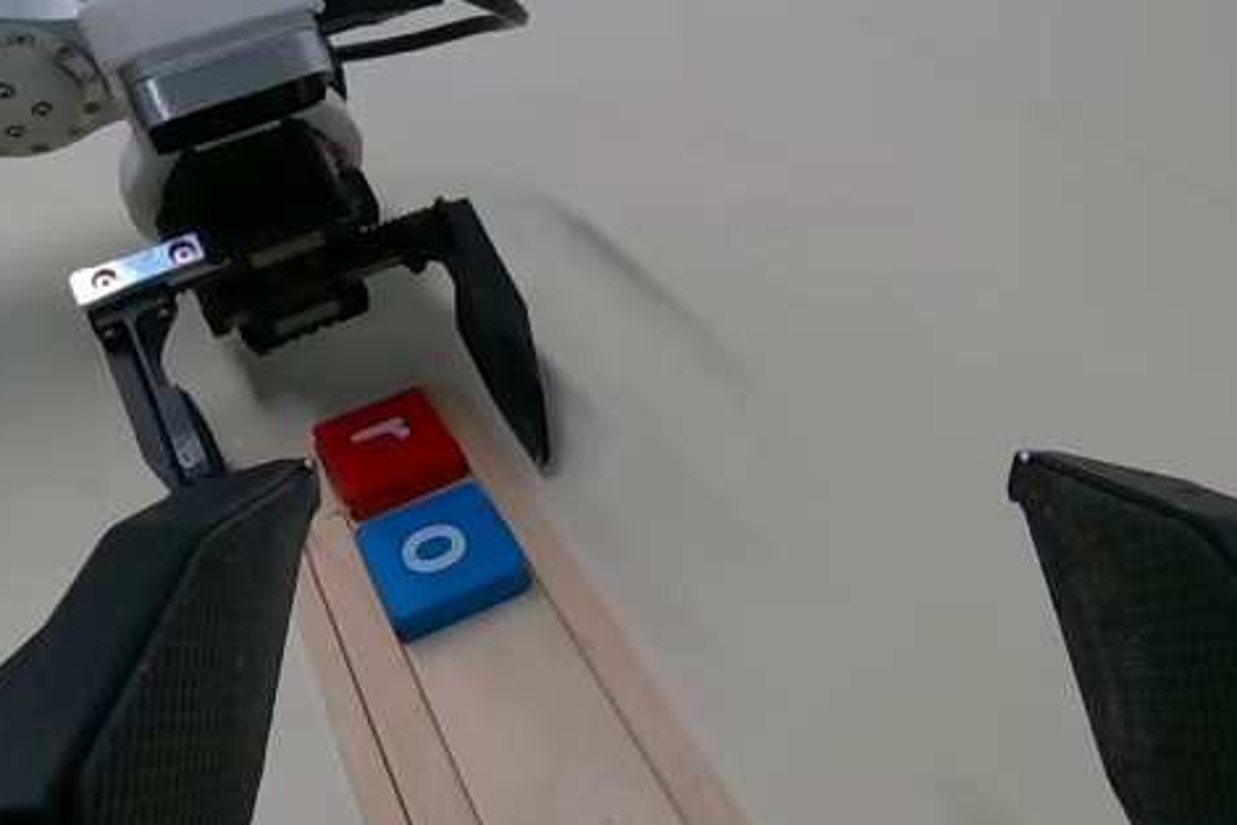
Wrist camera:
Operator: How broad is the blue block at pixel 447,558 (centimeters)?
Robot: Approximately 3.2 cm.
